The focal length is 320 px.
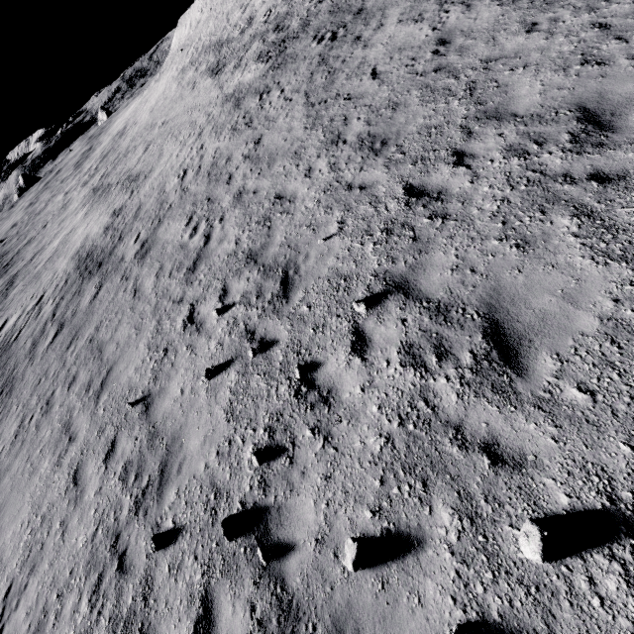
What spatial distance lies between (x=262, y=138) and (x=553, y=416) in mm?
12467

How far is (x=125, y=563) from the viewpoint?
16.4 feet

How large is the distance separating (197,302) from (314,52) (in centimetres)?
1311

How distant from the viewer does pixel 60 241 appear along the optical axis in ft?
75.3

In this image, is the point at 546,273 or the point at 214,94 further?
the point at 214,94

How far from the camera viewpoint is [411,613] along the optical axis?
3059 millimetres

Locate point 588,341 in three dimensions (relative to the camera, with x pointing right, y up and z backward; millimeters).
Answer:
(3007, -268, -3506)

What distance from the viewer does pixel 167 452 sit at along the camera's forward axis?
5.84 metres

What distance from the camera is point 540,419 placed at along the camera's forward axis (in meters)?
3.36

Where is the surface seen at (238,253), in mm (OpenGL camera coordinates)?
(-2086, 1693, -8398)

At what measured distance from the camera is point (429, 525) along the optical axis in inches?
132

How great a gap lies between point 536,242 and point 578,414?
2391mm

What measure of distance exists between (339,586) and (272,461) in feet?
5.62

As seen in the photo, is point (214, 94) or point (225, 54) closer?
point (214, 94)

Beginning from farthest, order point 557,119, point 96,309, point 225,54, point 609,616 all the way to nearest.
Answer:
point 225,54 > point 96,309 > point 557,119 > point 609,616

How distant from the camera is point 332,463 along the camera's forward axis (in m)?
4.21

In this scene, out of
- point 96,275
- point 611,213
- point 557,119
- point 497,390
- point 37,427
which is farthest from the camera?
point 96,275

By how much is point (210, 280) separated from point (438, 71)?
793cm

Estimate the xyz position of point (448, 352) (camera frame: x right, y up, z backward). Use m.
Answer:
(1.75, -0.47, -4.22)

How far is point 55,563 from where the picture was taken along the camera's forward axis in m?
5.77

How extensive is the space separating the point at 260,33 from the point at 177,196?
59.7 feet

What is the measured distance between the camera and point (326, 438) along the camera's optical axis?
444 centimetres

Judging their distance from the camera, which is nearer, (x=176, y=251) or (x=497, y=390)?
(x=497, y=390)
